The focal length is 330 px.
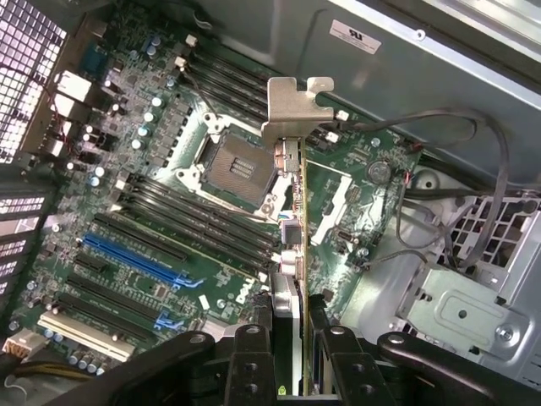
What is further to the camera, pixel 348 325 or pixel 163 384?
pixel 348 325

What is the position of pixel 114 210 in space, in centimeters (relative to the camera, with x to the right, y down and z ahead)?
(-13.1, 0.3, 28.0)

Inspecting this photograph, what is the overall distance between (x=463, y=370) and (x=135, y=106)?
30.2 centimetres

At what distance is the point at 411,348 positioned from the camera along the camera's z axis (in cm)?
9.7

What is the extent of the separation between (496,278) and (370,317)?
0.125 m

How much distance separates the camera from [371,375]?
0.261 ft

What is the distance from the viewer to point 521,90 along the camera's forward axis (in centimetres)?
15.7

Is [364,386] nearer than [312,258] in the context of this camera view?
Yes

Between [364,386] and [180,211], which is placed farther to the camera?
[180,211]

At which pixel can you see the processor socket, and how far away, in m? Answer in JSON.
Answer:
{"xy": [232, 165], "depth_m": 0.300}

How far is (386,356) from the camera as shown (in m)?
0.098

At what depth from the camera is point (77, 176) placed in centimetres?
30.0

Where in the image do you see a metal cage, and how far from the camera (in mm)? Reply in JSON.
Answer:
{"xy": [461, 309], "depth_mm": 233}

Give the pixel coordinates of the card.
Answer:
(289, 212)

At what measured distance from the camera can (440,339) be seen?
235 mm

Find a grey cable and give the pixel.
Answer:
(503, 161)

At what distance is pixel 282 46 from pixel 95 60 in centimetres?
16.7

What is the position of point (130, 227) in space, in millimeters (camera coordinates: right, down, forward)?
(-125, 18, 300)

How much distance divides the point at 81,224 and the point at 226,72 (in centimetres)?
19.0

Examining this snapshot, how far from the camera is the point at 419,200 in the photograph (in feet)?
1.070

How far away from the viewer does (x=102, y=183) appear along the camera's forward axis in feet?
0.984
